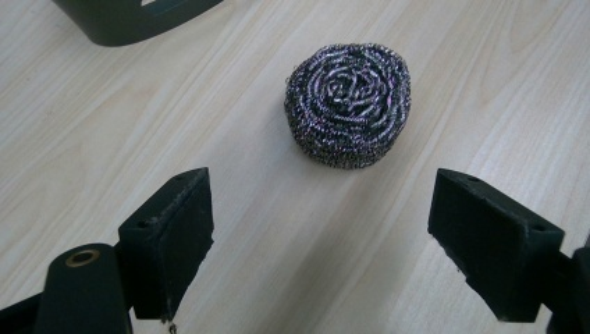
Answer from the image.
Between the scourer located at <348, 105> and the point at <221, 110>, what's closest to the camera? scourer located at <348, 105>
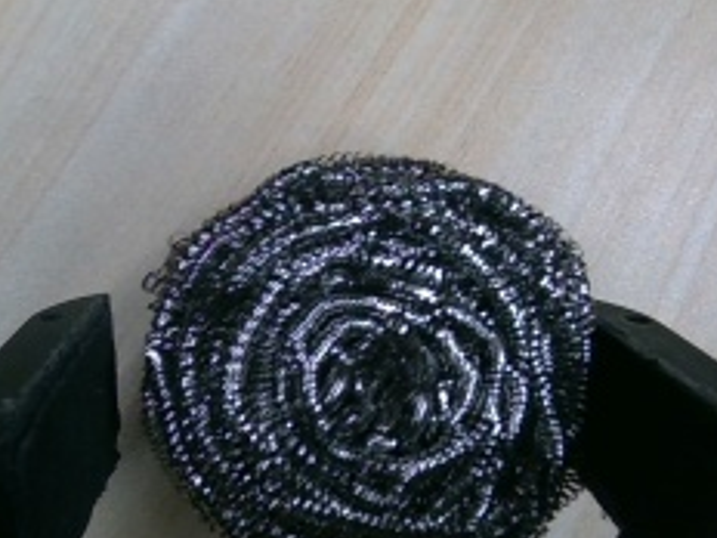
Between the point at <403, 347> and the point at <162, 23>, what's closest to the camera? point at <403, 347>
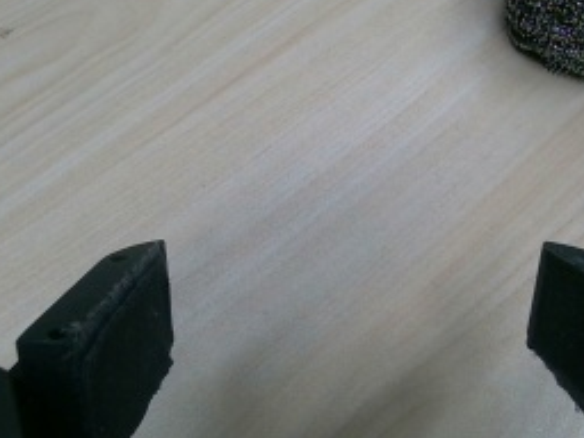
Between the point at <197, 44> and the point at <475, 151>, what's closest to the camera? point at <475, 151>
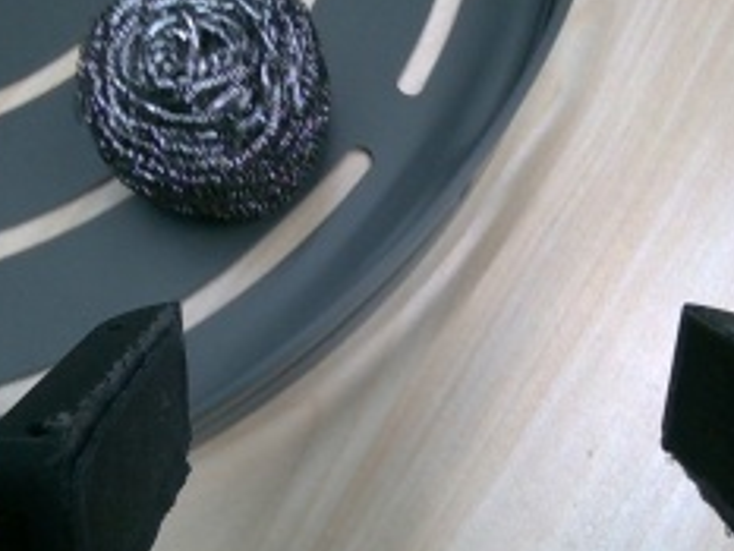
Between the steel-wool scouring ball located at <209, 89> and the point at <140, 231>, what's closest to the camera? steel-wool scouring ball located at <209, 89>
